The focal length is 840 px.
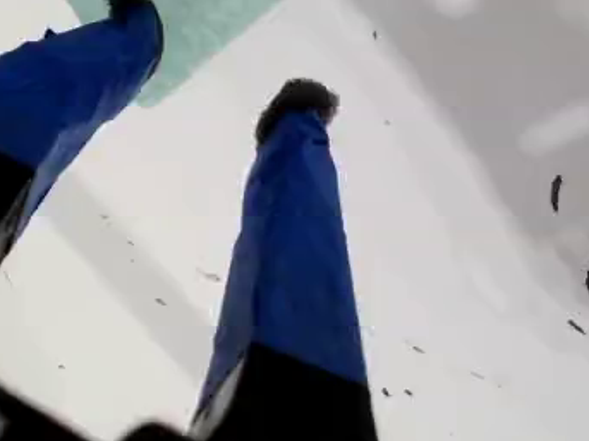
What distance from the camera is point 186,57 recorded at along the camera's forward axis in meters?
0.249

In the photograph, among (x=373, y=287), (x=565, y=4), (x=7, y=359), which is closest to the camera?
(x=565, y=4)

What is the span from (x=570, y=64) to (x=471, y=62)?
0.024 meters

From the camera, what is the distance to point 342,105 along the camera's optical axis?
239mm

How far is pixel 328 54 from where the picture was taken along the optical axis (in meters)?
0.231

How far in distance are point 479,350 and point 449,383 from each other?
0.020m

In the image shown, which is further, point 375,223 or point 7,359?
point 7,359

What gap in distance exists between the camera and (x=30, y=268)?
349 millimetres

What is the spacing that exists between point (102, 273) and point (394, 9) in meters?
0.171

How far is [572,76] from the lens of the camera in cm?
20.7

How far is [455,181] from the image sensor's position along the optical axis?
23.8cm

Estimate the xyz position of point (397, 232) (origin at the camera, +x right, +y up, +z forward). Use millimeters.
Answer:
(31, -4, 258)

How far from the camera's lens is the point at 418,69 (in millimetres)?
223

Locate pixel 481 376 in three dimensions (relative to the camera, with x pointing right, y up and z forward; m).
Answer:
(0.059, -0.050, 0.276)

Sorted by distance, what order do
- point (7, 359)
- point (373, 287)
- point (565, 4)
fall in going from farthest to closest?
1. point (7, 359)
2. point (373, 287)
3. point (565, 4)

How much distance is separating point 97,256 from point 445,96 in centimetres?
16.2

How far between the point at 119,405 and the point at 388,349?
14.5 cm

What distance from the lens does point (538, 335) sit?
0.845 ft

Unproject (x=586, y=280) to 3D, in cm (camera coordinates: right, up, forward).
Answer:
(8.1, -1.6, 24.0)

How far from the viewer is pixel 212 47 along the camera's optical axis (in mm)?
243

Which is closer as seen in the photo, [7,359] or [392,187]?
[392,187]

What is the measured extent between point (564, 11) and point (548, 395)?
126 millimetres

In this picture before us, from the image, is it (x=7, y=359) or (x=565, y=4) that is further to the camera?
(x=7, y=359)
